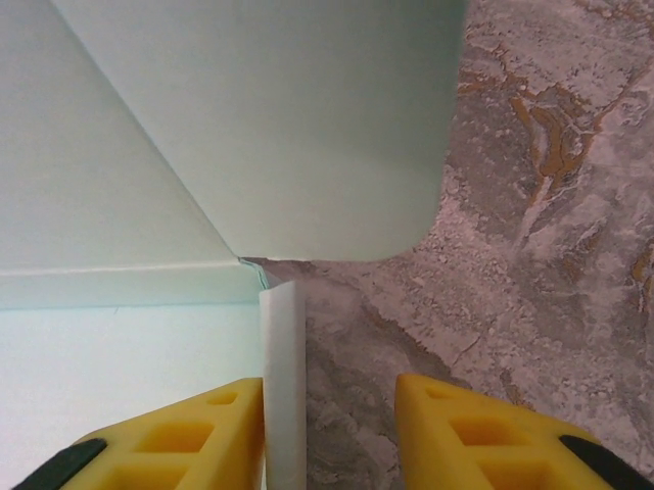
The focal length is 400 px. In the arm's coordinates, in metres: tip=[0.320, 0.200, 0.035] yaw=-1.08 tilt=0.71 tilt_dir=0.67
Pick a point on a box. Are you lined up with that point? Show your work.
Box: pixel (212, 173)
Spot straight below the gripper: (343, 388)
Gap right in the picture ≈ -0.040 m
Gap up in the picture ≈ 0.068 m
Picture right, in the arm's axes = (cos(yaw), sin(yaw)) = (cos(-1.08), sin(-1.08)) = (0.471, -0.882)
Picture up, in the arm's axes = (-sin(yaw), cos(yaw)) = (0.882, 0.471)
Move = gap right × picture right + gap up × picture up = -0.040 × (0.471, -0.882) + 0.068 × (0.882, 0.471) = (0.041, 0.067) m
Goal = tip + move = (0.320, 0.200) + (0.041, 0.067) = (0.361, 0.267) m
Length of the move = √(0.041² + 0.067²) = 0.079 m
Lined up (within 0.02 m)? 0.079 ≥ 0.02, so no
